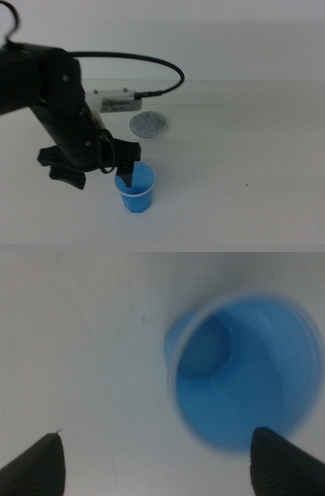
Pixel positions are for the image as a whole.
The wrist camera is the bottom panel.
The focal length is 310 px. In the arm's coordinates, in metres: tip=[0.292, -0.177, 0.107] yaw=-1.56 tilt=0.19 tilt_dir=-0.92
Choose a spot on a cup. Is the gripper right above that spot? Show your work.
Cup: pixel (244, 371)
Spot straight below the gripper: (134, 382)
Gap right in the image ≈ 0.072 m
Gap up in the image ≈ 0.005 m
Image right, in the arm's axes = (cos(yaw), sin(yaw)) = (cos(-1.56), sin(-1.56)) = (0.011, -1.000)
Image up, in the arm's axes = (-sin(yaw), cos(yaw)) = (1.000, 0.011)
Move = gap right × image right + gap up × image up = 0.072 × (0.011, -1.000) + 0.005 × (1.000, 0.011) = (0.006, -0.072) m
Target = tip + move = (0.292, -0.177) + (0.006, -0.072) = (0.298, -0.249) m
Distance to move = √(0.006² + (-0.072)²) = 0.072 m
Lined up (within 0.02 m)? 0.072 ≥ 0.02, so no
